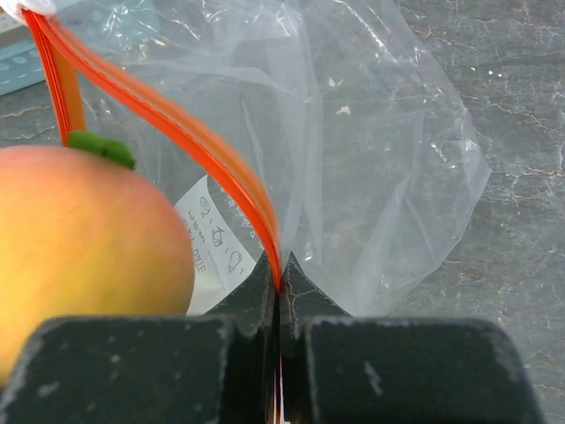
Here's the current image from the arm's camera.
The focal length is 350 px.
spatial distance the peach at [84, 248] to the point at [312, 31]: 26.9 centimetres
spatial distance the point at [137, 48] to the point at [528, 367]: 39.9 centimetres
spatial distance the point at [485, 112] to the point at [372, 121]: 8.8 centimetres
